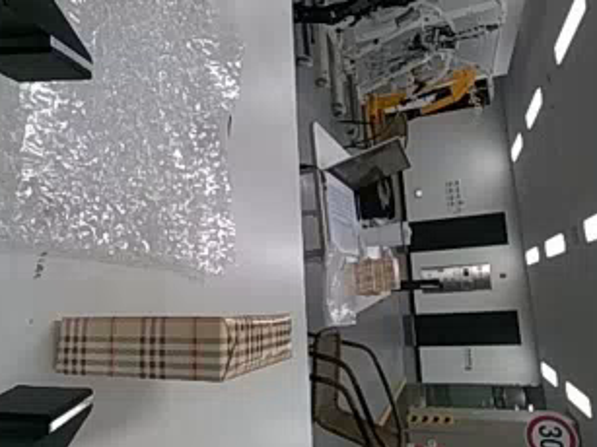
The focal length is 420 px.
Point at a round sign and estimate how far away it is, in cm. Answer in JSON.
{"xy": [551, 438], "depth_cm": 409.3}
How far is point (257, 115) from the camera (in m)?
0.576
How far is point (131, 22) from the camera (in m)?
0.314
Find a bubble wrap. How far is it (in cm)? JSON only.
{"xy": [109, 193], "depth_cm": 27.8}
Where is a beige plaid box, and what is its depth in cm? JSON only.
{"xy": [187, 348], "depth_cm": 20.7}
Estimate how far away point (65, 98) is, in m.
0.250
